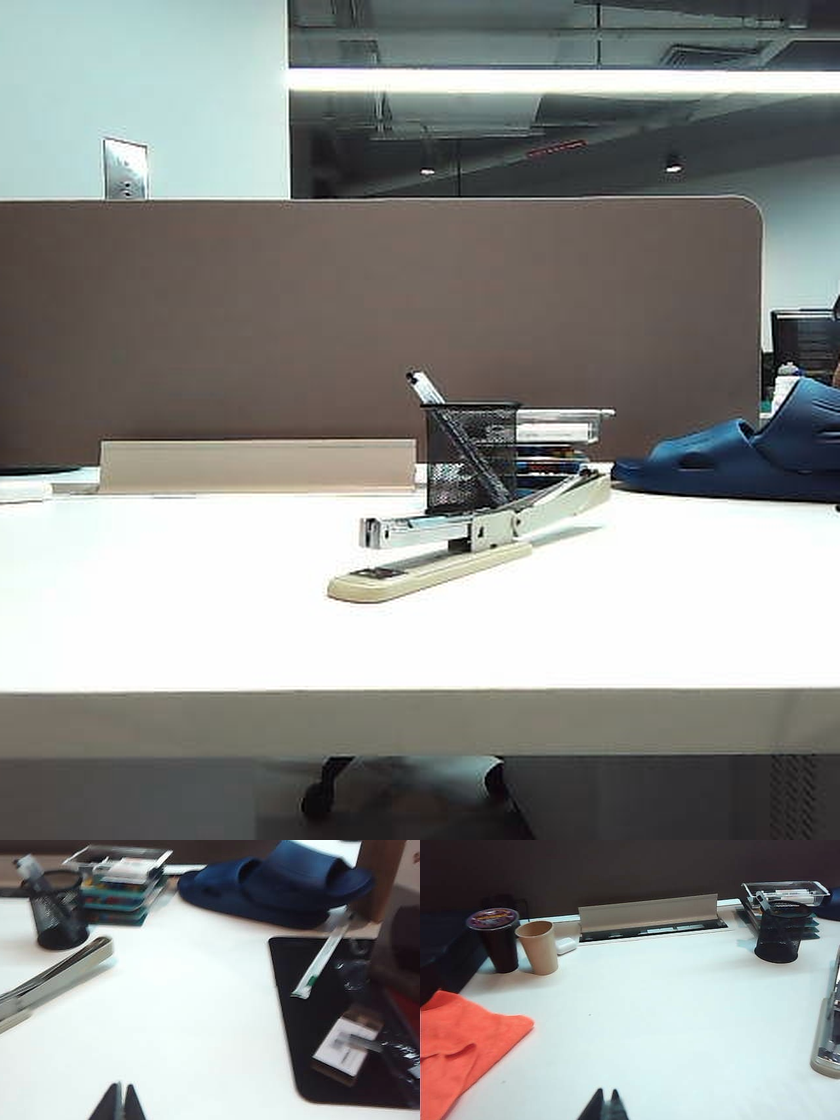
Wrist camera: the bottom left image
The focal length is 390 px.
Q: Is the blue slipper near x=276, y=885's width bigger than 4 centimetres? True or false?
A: true
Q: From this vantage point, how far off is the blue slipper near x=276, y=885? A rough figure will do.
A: 0.59 metres
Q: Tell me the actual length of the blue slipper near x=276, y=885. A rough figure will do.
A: 0.14 metres
